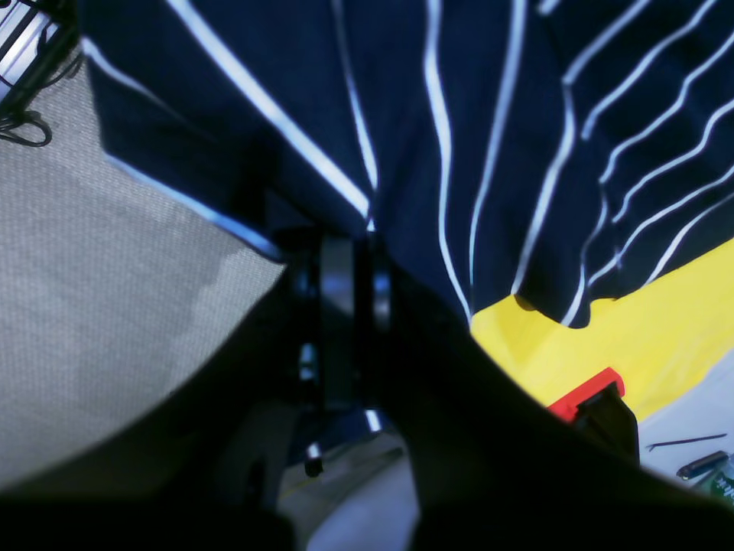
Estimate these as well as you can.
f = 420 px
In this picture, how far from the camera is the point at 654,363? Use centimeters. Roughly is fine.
Approx. 28 centimeters
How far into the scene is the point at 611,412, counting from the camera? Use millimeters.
Approx. 271 millimeters
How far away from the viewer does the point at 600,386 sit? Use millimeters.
Approx. 273 millimeters
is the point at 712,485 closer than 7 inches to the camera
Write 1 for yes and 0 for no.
0
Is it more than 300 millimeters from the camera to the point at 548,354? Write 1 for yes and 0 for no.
0
